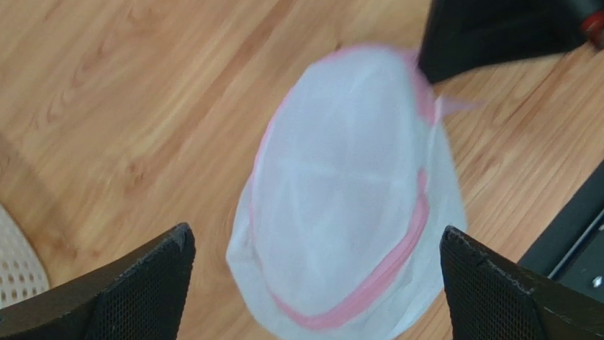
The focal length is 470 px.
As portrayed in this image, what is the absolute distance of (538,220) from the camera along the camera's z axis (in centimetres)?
32.7

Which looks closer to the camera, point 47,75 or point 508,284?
point 508,284

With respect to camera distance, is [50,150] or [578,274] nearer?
[578,274]

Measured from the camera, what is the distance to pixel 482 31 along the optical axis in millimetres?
198

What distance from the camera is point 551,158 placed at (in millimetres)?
330

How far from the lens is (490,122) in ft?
1.121

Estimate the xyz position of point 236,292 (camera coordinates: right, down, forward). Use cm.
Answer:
(-5.1, 9.5, 36.6)

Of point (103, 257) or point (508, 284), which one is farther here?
point (103, 257)

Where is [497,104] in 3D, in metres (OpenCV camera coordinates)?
(0.145, -0.048, 0.342)

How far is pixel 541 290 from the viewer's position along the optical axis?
9.1cm

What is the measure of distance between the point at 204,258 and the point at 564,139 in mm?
286

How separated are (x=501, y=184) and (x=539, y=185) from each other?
0.086 feet

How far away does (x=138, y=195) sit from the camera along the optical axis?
39.3cm

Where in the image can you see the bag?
(343, 194)

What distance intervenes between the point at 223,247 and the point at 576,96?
28.8 cm

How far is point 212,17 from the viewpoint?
1.309 ft

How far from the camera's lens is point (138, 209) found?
0.392 metres

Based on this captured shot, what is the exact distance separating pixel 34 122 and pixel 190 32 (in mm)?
163
